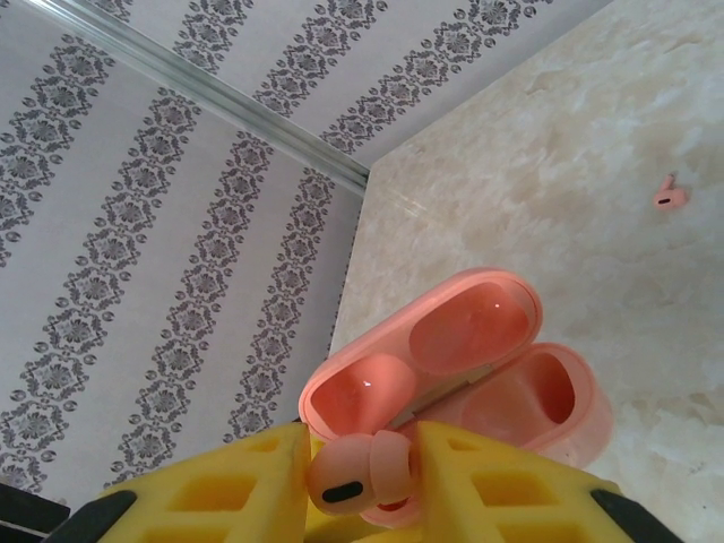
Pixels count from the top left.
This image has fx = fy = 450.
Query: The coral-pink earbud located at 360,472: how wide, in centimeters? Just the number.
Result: 1.3
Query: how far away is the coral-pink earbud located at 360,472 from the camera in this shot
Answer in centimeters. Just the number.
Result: 8.2
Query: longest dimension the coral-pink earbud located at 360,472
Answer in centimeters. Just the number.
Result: 2.0
